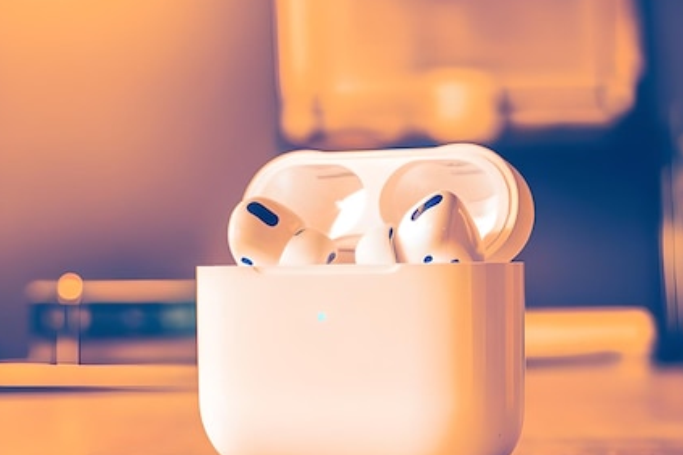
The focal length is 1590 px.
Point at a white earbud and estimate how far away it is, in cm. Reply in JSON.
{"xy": [275, 236], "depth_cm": 28.1}
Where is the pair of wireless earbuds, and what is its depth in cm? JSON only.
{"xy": [375, 246], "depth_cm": 27.6}
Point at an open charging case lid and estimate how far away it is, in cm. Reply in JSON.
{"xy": [399, 187], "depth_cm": 28.9}
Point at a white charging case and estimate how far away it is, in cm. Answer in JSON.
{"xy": [372, 328], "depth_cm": 26.7}
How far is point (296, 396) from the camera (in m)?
0.272
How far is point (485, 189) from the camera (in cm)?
28.4
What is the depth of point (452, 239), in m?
0.265
